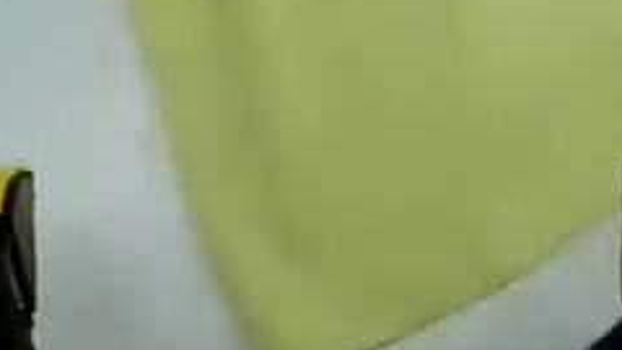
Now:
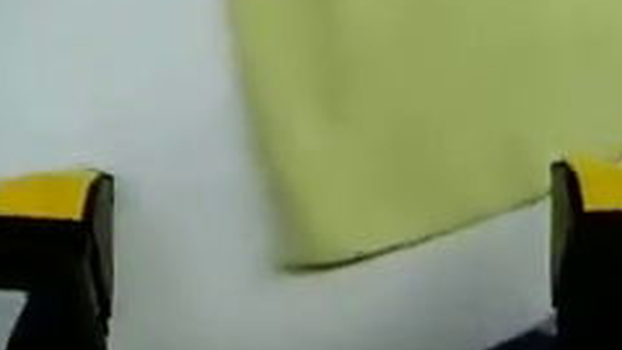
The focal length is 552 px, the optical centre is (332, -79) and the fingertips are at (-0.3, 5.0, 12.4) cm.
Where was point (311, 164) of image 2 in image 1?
[269, 286]
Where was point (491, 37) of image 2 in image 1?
[434, 138]
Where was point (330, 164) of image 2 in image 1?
[290, 285]
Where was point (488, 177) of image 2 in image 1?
[453, 271]
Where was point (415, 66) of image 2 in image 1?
[361, 181]
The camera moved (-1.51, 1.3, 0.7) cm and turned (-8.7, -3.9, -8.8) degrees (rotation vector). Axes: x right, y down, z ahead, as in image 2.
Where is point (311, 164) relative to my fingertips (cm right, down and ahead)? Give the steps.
In image 1: (269, 286)
Lens distortion: too large to triangulate
Depth ≈ 13.2 cm
Right of the camera ≈ -0.5 cm
Down from the camera ≈ 6.2 cm
From the fingertips = (right, down, depth) - fingertips = (-0.5, 6.2, 13.2) - (-0.3, 5.0, 12.4) = (-0.2, 1.2, 0.8) cm
Between the fingers? maybe
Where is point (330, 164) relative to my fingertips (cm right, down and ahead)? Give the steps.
In image 1: (290, 285)
Lens distortion: too large to triangulate
Depth ≈ 13.3 cm
Right of the camera ≈ 0.0 cm
Down from the camera ≈ 6.3 cm
From the fingertips = (right, down, depth) - fingertips = (0.0, 6.3, 13.3) - (-0.3, 5.0, 12.4) = (0.3, 1.3, 0.9) cm
Between the fingers? maybe
